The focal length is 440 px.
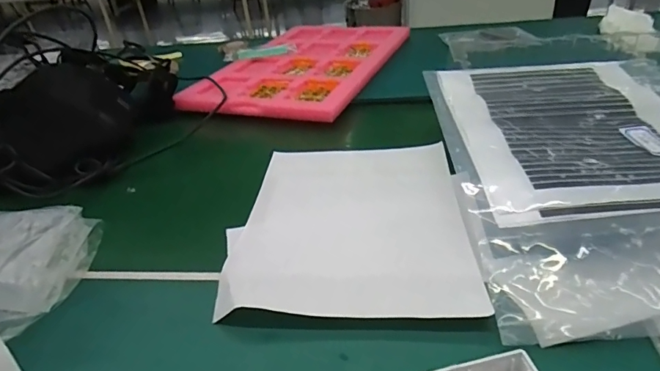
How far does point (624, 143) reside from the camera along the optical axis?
436 mm

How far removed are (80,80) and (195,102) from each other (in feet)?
0.661

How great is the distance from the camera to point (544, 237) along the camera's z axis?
356 mm

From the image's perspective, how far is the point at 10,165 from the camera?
1.783ft

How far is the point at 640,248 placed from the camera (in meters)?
0.343

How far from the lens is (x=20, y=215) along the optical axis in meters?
0.376

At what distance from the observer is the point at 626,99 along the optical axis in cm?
50.2

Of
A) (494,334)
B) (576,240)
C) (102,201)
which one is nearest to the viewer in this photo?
(494,334)

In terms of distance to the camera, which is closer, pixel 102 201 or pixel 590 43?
pixel 102 201

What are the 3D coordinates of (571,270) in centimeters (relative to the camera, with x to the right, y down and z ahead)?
(18.7, 6.6, 34.4)

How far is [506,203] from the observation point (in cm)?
37.7

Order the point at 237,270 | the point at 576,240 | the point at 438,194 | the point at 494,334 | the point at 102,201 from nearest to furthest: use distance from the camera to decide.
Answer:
the point at 494,334 < the point at 576,240 < the point at 237,270 < the point at 438,194 < the point at 102,201

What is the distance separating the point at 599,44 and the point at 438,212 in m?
0.474

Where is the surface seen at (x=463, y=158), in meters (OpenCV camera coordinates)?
(0.134, -0.027, 0.448)

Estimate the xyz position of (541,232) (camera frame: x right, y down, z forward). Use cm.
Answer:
(17.1, 3.8, 35.9)

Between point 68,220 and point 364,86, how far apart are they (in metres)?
0.494

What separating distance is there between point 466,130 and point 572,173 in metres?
0.114

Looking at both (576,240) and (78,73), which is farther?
(78,73)

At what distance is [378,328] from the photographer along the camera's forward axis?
0.339m

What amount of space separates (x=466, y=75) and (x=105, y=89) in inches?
19.38

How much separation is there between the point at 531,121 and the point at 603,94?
0.111 metres

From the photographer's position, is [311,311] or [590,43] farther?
[590,43]

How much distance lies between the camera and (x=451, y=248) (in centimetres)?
40.1
